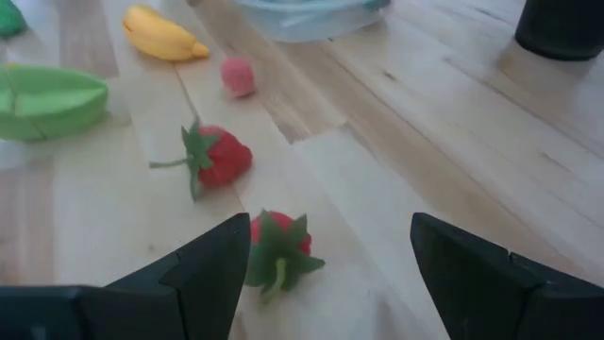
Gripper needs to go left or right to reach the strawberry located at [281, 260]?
Left
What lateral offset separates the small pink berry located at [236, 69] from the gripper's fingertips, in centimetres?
Left 5.8 cm
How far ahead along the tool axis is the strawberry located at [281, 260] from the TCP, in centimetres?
~1.1 cm
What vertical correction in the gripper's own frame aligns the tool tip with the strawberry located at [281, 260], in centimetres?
Down 2.3 cm
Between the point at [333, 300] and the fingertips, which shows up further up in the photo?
The fingertips
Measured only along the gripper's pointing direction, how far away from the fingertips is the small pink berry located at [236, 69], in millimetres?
~130 mm
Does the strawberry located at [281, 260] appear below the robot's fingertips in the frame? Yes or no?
Yes
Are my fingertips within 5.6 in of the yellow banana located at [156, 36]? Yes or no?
No
